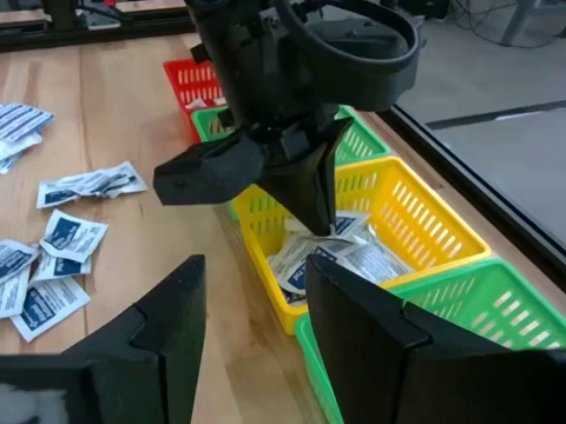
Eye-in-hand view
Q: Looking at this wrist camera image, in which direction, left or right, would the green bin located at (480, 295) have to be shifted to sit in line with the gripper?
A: left
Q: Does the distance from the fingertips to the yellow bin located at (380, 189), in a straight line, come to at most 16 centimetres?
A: No.
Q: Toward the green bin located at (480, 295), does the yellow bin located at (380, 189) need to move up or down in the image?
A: down
